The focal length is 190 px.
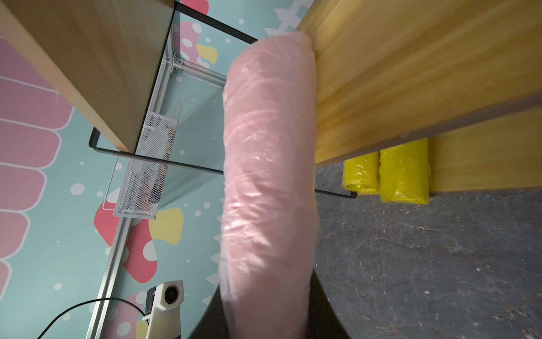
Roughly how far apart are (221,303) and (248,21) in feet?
2.01

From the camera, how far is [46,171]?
511mm

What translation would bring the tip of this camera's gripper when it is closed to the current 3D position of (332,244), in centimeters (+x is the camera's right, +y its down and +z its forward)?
(12.4, 9.2, 26.6)

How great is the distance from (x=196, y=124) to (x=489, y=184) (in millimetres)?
709

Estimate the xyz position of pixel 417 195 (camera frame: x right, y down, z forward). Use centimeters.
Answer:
(16.3, 3.2, 20.4)

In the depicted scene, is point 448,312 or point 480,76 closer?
point 480,76

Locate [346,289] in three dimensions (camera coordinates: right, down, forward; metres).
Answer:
(0.132, 0.195, 0.315)

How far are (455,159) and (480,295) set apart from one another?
126 millimetres

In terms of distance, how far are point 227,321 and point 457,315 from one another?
0.854 feet

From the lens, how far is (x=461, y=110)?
3.32 inches

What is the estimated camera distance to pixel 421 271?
0.23 metres

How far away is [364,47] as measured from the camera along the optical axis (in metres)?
0.14

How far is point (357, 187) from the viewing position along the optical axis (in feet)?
0.90

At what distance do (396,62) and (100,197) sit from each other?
72.0 cm

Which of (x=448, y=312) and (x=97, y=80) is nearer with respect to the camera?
(x=97, y=80)

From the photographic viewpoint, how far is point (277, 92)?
99 mm

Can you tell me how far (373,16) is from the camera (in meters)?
0.14

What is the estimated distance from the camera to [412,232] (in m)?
0.24

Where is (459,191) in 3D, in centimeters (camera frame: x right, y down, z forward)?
(21.2, 2.8, 20.8)

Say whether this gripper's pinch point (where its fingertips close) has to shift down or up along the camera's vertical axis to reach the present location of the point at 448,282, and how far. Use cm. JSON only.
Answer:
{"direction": "down", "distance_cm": 6.8}

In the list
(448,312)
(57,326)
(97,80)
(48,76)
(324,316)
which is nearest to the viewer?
(324,316)

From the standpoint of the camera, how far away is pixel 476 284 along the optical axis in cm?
18.6

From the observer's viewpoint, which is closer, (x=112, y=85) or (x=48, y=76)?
(x=48, y=76)

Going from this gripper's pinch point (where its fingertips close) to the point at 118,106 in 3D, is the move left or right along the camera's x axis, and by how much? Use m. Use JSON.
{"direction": "left", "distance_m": 0.115}

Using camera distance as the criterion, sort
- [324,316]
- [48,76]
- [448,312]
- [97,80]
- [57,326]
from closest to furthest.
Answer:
1. [324,316]
2. [48,76]
3. [97,80]
4. [448,312]
5. [57,326]

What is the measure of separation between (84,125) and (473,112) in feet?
2.60

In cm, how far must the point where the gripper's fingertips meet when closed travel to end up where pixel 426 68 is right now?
13.0
